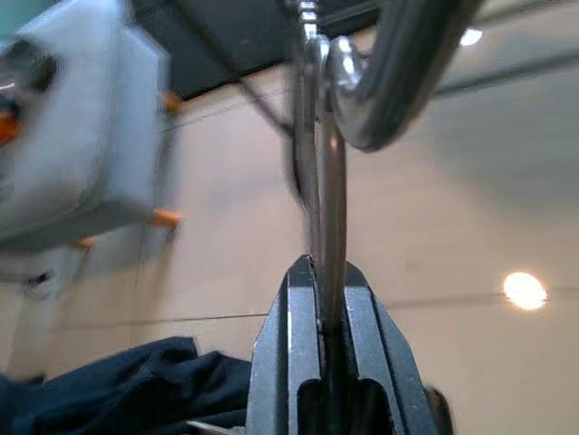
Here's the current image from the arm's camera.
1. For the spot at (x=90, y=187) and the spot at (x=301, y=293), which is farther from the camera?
The spot at (x=90, y=187)
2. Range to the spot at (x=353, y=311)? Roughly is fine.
77 mm
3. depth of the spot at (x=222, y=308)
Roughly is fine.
840 mm
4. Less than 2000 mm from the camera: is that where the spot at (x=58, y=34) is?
Yes
